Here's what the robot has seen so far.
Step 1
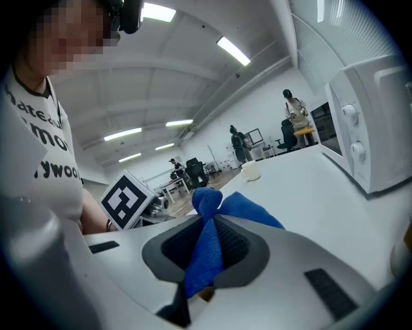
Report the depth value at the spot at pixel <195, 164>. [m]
Approx. 2.53 meters.
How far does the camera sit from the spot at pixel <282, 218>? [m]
Approx. 0.18 meters.
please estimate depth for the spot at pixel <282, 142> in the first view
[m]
Approx. 2.75 meters.
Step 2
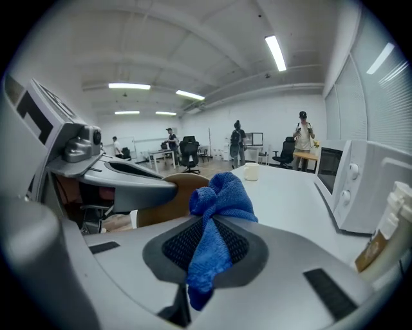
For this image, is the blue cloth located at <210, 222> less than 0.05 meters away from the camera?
Nope.
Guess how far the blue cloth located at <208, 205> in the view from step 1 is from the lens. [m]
Approx. 0.10 meters.
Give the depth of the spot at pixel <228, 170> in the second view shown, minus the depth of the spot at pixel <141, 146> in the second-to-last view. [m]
-1.65 meters.
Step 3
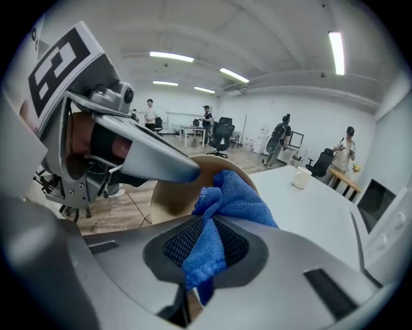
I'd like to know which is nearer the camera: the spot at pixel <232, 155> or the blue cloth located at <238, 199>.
The blue cloth located at <238, 199>.
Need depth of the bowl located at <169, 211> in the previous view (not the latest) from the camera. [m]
Approx. 0.12 meters.
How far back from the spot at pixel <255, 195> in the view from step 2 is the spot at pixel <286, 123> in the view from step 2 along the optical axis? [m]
Approx. 2.18 meters.
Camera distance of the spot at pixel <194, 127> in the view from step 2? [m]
Approx. 5.71 meters.
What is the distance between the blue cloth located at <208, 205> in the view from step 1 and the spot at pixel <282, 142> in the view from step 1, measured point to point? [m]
Approx. 3.69 meters.
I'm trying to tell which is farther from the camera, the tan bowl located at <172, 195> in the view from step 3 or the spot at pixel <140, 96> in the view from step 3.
The spot at pixel <140, 96> in the view from step 3.
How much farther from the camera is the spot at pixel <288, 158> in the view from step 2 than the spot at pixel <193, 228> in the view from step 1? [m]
2.25 meters.
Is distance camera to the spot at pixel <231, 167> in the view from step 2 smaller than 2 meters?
Nope.
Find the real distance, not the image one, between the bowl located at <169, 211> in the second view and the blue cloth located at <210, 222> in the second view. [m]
Approx. 0.07 meters.
